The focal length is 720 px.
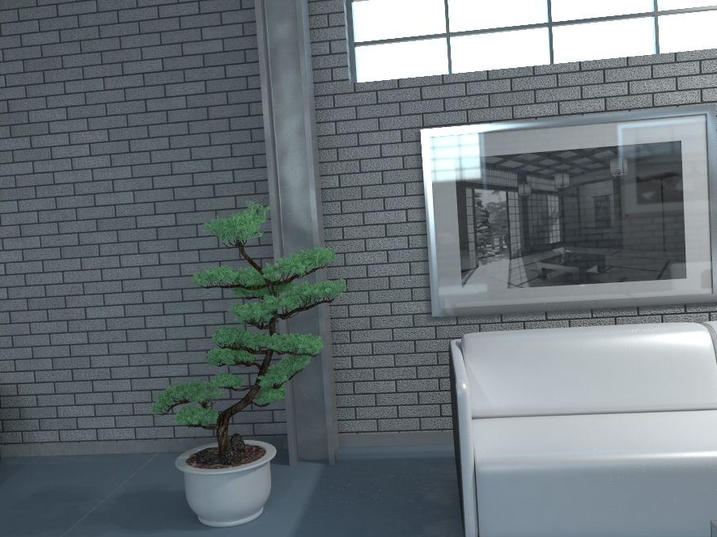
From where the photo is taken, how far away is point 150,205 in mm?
4042

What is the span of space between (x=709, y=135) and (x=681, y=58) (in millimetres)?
417

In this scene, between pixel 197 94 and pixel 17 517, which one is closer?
pixel 17 517

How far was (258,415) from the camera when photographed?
4064 millimetres

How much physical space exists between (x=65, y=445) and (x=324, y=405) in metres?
1.62

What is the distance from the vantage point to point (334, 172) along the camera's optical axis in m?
3.93

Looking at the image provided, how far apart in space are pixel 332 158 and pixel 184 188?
2.81ft

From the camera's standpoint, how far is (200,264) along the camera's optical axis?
4039mm

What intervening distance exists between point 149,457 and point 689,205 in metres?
3.23

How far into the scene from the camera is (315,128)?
377 cm

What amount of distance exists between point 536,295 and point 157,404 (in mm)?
2016

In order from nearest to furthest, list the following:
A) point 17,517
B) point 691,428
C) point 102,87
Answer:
point 691,428, point 17,517, point 102,87

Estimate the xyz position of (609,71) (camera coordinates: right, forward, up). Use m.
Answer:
(1.30, 3.75, 1.02)

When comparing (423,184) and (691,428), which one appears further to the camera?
(423,184)

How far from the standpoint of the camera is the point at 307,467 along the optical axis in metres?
3.72

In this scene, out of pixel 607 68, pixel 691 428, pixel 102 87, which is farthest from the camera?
pixel 102 87

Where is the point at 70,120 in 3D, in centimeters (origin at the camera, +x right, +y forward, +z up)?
(-165, 406, 84)

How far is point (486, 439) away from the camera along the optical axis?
2780 mm

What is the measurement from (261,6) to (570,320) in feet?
7.51

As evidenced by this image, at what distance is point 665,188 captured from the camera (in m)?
3.75

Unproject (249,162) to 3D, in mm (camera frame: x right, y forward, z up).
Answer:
(-604, 3971, 586)

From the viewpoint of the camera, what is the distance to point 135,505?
332 centimetres

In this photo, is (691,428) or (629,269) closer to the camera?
(691,428)
